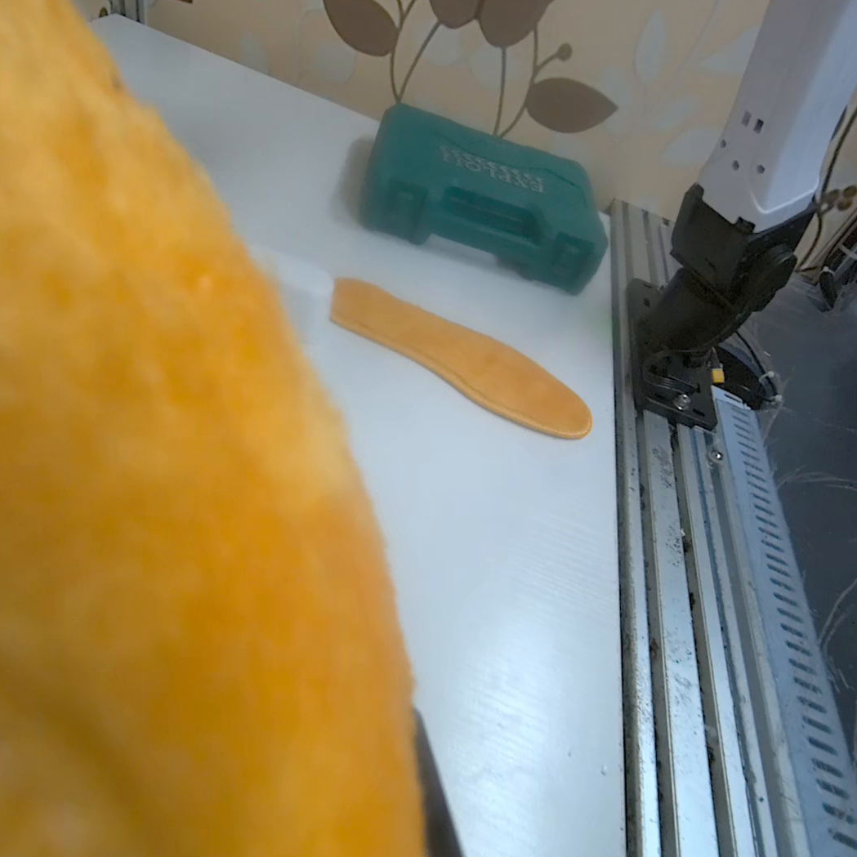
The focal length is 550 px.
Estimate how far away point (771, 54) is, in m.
0.339
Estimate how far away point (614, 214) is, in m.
0.712
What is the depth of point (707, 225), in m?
0.429
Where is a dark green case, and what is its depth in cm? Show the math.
Location: (456, 183)
Edge pixels: (370, 161), (606, 236)
Size in pixels = √((606 − 370)² + (236 − 161)²) = 248 px
Physical size ≈ 23.6 cm
Depth = focal length × physical size ÷ size in pixels = 550 × 23.6 ÷ 248 = 52.3 cm
